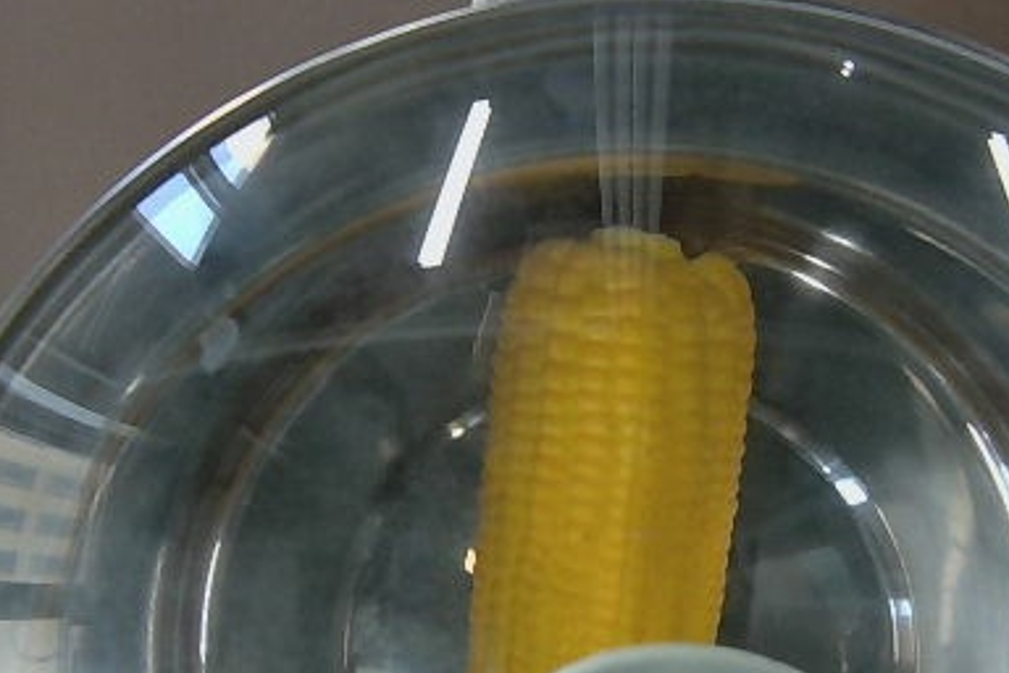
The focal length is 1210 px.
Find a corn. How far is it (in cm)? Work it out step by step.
Position in the image: (621, 374)
Endpoints: (483, 468), (737, 493)
Apparent size = √((737 - 483)² + (493 - 468)²) = 255 px
True size ≈ 4.9 cm
Depth = focal length · true size / apparent size = 1210 · 4.9 / 255 = 23.3 cm
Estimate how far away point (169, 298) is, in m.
0.199
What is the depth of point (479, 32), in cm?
18.5
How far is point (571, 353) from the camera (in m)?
0.223
